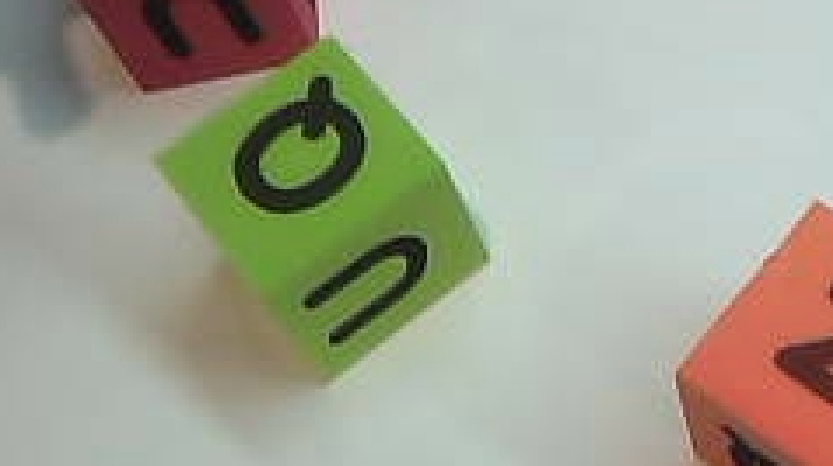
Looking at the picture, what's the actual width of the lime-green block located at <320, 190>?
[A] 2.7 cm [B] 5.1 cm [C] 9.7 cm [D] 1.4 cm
[B]

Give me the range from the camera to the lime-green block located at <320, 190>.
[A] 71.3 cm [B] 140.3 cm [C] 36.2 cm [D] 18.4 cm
[C]

